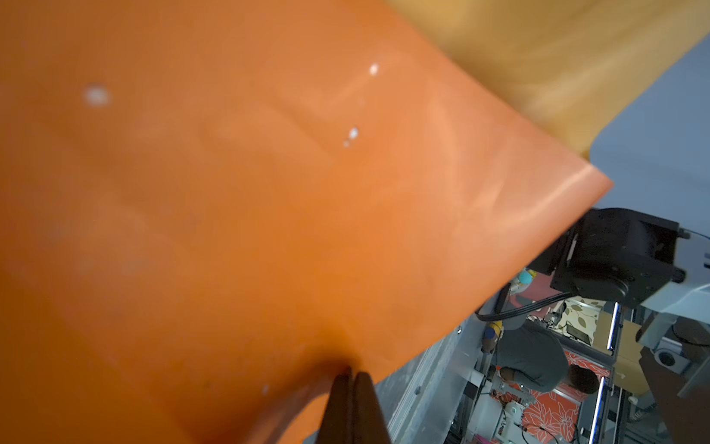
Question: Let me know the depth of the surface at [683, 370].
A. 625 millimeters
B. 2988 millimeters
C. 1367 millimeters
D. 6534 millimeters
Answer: A

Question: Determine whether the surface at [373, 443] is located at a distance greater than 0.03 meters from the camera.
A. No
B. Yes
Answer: B

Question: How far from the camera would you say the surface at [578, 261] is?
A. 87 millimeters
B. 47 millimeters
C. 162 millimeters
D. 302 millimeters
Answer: D

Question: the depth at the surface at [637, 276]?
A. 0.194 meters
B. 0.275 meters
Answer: B

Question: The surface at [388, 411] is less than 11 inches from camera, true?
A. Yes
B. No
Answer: A

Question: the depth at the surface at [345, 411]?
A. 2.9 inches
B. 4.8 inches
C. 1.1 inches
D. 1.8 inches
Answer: A

